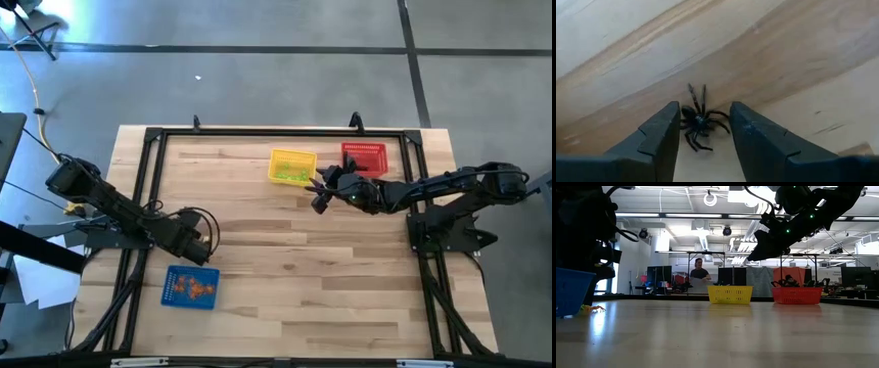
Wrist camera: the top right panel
The depth at the black spider seen at (700, 123) is 0.10 meters.
